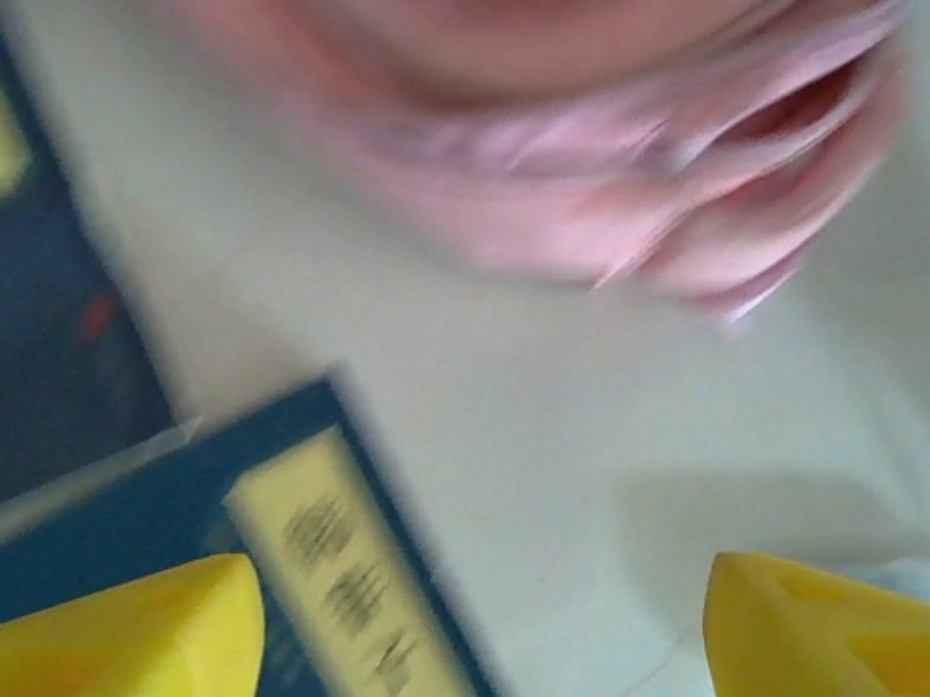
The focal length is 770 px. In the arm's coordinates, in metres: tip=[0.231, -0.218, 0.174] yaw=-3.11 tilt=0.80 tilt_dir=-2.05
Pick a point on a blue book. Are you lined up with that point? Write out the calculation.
Blue book: at (334, 601)
Going straight down, the gripper lands at: (260, 534)
Offset right in the picture ≈ 0.022 m
Offset up in the picture ≈ -0.020 m
Picture right, in the arm's axes = (cos(yaw), sin(yaw)) = (cos(-3.11), sin(-3.11)) = (-1.000, -0.032)
Picture up, in the arm's axes = (-sin(yaw), cos(yaw)) = (0.032, -1.000)
Move = offset right × picture right + offset up × picture up = 0.022 × (-1.000, -0.032) + (-0.020) × (0.032, -1.000) = (-0.023, 0.019) m
Goal = tip + move = (0.231, -0.218) + (-0.023, 0.019) = (0.208, -0.199) m
Distance to move = √((-0.023)² + 0.019²) = 0.030 m
Lined up (within 0.02 m)? 0.030 ≥ 0.02, so no
